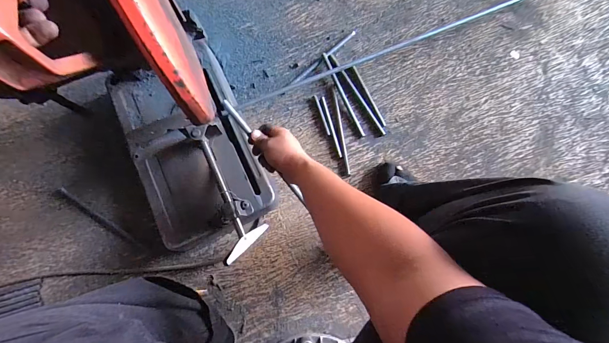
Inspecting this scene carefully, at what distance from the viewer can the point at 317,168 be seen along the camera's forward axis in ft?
1.329

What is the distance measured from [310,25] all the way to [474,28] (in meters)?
0.453

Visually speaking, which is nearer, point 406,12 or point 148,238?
point 148,238

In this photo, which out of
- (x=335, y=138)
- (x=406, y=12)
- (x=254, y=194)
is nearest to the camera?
(x=254, y=194)

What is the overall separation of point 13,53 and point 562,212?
1.493 feet

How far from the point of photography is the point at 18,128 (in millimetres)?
722

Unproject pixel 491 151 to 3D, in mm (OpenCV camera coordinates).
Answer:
(471, -51, 713)

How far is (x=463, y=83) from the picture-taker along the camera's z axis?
748 mm

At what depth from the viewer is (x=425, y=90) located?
745 millimetres

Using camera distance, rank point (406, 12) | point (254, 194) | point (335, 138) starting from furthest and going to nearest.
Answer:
1. point (406, 12)
2. point (335, 138)
3. point (254, 194)

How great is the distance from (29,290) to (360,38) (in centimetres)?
98.4

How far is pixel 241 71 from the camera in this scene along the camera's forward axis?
74.5cm

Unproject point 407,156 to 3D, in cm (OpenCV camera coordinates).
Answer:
(25.8, -3.9, 71.2)

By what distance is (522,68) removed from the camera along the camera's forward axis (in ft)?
2.498

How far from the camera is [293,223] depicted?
2.207ft

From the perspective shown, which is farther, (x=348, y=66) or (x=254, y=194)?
(x=348, y=66)

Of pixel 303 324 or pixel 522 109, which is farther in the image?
pixel 522 109

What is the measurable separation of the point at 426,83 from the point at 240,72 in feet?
1.613

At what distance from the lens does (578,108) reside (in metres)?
0.741

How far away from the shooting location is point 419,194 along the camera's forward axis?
0.439 m

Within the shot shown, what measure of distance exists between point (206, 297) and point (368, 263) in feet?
1.576

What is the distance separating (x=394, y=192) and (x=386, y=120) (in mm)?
288

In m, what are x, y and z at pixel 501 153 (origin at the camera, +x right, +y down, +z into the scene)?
(0.494, -0.046, 0.713)
